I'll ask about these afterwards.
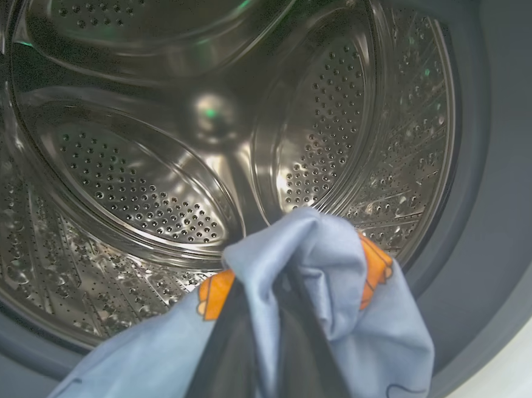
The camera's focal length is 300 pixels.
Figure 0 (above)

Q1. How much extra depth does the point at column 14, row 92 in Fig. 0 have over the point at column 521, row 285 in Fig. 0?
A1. around 22.3 centimeters

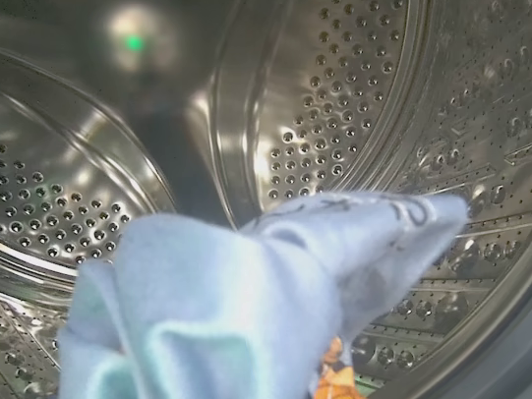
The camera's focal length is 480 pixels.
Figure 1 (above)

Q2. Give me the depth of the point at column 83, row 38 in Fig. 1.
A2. around 36.7 centimeters

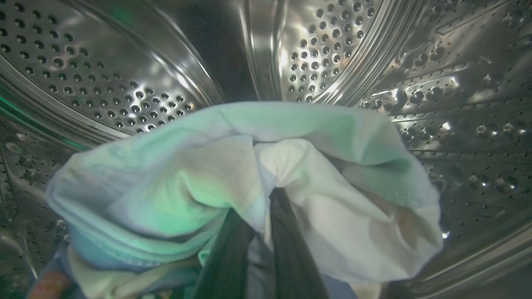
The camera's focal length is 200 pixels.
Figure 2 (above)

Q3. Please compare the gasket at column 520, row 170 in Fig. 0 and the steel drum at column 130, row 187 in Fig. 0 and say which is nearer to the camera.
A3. the gasket

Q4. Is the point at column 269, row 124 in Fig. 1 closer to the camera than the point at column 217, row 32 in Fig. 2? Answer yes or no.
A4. no

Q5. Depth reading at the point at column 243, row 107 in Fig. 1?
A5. around 42.3 centimeters

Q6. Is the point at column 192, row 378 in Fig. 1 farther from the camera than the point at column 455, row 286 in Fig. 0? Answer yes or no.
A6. no

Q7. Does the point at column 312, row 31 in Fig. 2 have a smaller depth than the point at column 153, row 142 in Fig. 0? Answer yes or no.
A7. yes

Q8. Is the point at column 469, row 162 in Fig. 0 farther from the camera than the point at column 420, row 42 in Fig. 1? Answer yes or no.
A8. no

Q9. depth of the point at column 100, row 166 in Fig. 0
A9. around 44.0 centimeters

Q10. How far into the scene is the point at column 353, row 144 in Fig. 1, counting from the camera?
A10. around 45.9 centimeters

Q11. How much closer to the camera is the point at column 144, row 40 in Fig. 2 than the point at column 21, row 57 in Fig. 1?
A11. 15.7 centimeters

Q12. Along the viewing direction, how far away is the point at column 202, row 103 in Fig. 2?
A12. around 26.3 centimeters

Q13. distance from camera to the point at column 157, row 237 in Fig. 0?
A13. around 48.8 centimeters

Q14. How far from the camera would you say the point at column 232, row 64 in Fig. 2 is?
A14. around 24.0 centimeters

